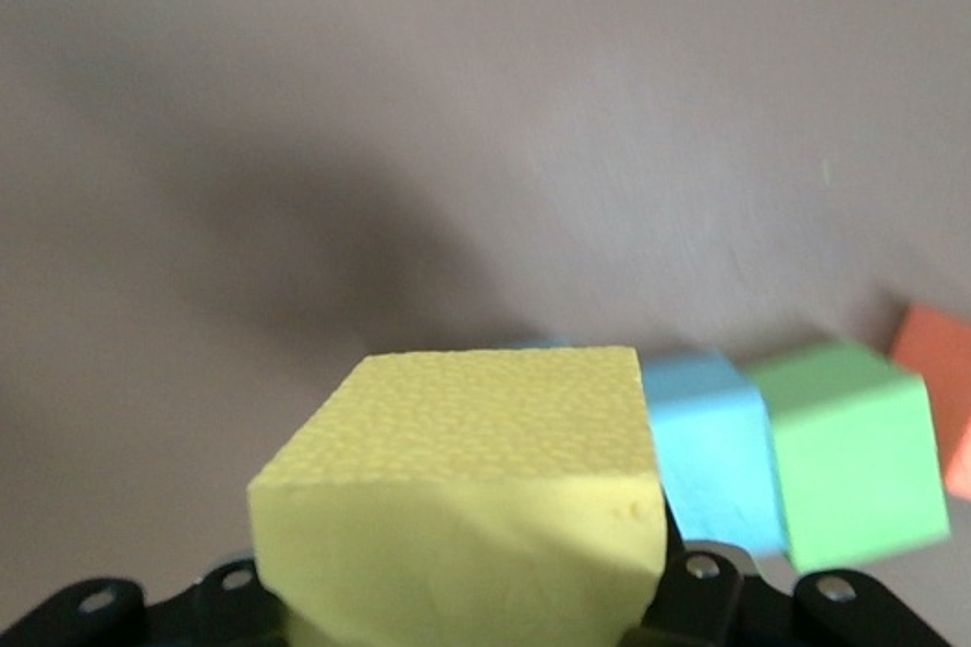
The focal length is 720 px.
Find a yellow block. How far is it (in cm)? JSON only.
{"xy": [459, 518], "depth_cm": 10.4}
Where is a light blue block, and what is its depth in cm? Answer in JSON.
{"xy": [710, 417], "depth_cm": 25.5}
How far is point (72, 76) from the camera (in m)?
0.28
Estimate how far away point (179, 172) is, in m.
0.29
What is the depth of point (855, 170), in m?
0.31
